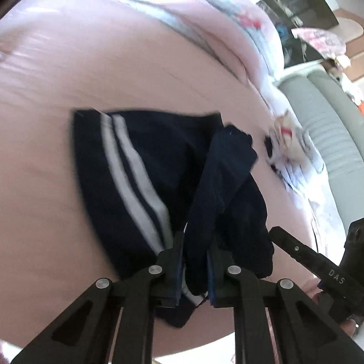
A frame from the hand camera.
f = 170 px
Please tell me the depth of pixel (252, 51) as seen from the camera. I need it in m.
approximately 0.535 m

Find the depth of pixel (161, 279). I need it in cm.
approximately 7.3 cm

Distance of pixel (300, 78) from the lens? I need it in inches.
approximately 41.6 in

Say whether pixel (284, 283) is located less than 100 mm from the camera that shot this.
yes

